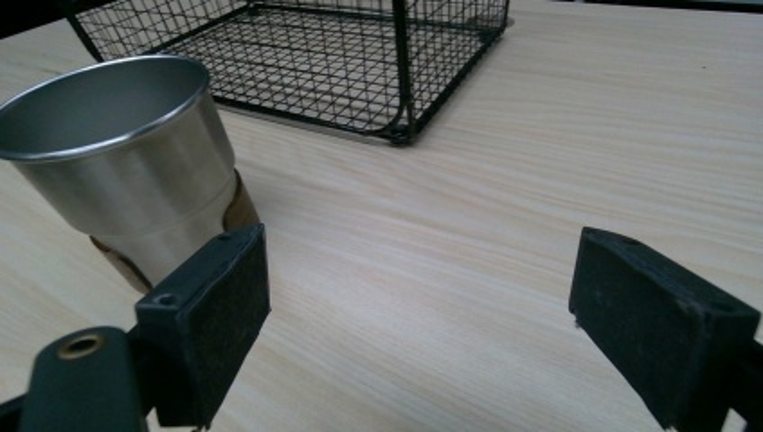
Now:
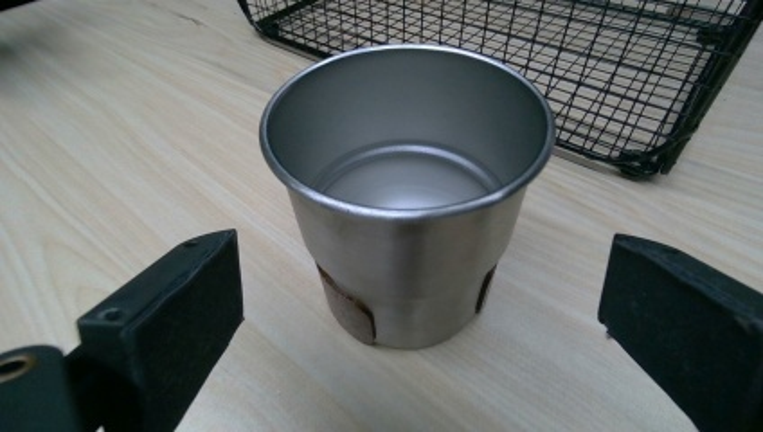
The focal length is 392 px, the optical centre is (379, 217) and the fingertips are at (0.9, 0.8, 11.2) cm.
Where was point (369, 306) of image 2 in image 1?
[123, 254]
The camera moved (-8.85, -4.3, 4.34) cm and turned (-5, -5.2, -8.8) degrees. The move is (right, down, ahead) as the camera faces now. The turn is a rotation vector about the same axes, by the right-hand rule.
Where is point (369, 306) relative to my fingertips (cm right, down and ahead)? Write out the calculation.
In image 1: (123, 254)
Lens distortion: small
With the camera's turn undone = (123, 254) rotated by (5, 5.2, 8.8) degrees = (171, 184)
Shift in x = 171 - 369 = -198 px
Pixels from centre = 171 - 379 = -208 px
Depth = (focal length · move right - pixels from centre · move ahead) / shift = (392 · (-8.85) - (-208) · 4.34) / (-198) = (-3469.2 - (-902.72)) / (-198) = -2566.48 / (-198) = 13.0 cm
Right of the camera = (x - centre x) · depth / focal length = (369 - 379) · 13.0 / 392 = -0.3 cm
Down from the camera = (y - centre y) · depth / focal length = (306 - 217) · 13.0 / 392 = 3.0 cm
Offset = (right, down, depth) - fingertips = (-0.3, 3.0, 13.0) - (0.9, 0.8, 11.2) = (-1.2, 2.2, 1.8) cm
Between the fingers? no
